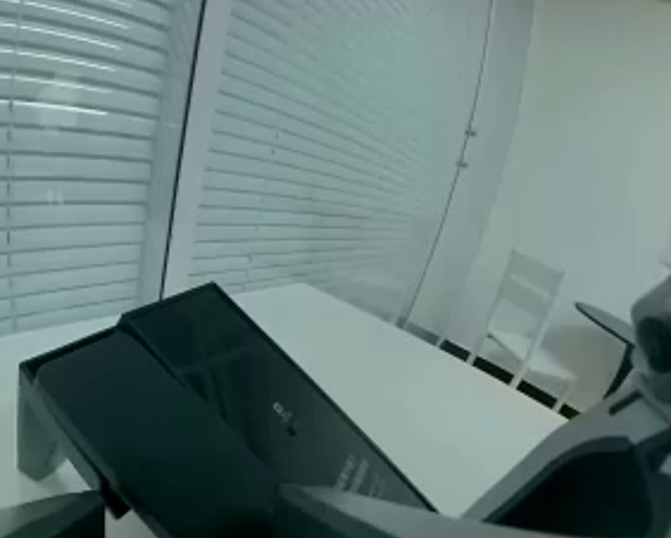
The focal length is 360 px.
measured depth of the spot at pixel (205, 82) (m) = 0.307
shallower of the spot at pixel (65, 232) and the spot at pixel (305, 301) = spot at pixel (65, 232)
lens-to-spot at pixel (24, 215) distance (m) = 0.224
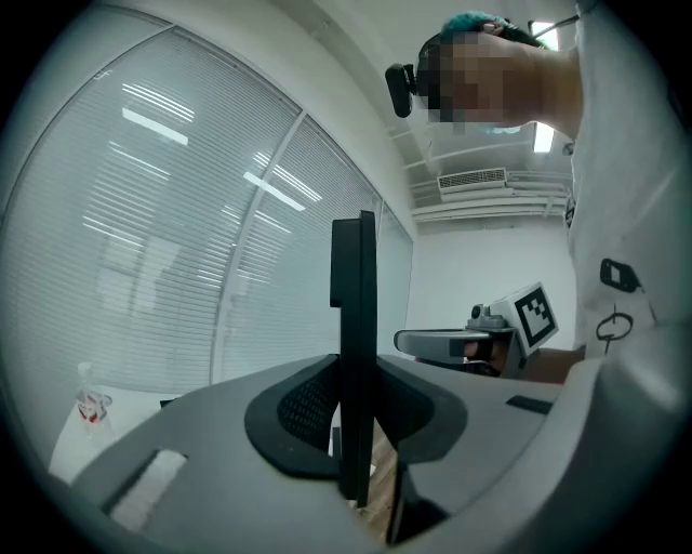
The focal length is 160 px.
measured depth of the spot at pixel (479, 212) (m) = 1.626
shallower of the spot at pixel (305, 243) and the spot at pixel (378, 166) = spot at pixel (305, 243)
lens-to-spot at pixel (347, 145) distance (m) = 1.080
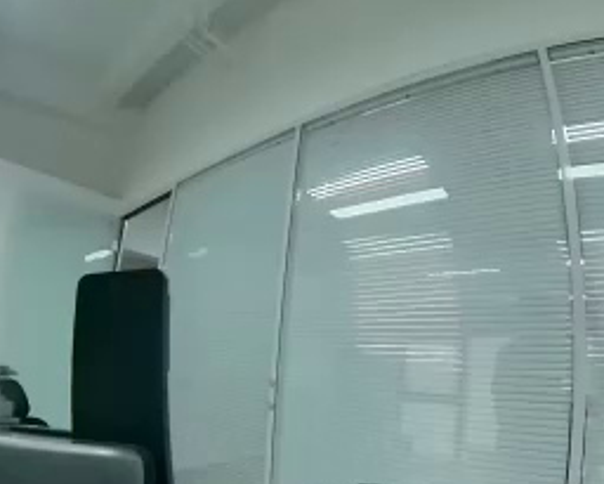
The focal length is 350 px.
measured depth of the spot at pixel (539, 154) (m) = 0.951
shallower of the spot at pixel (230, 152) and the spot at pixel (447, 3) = spot at pixel (447, 3)
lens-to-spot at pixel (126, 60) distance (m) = 2.724
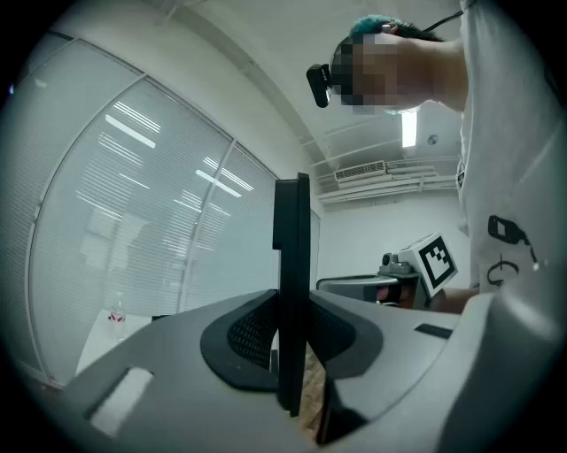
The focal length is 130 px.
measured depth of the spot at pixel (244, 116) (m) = 1.238
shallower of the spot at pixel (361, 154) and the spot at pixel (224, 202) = spot at pixel (224, 202)
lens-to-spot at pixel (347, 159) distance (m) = 2.315
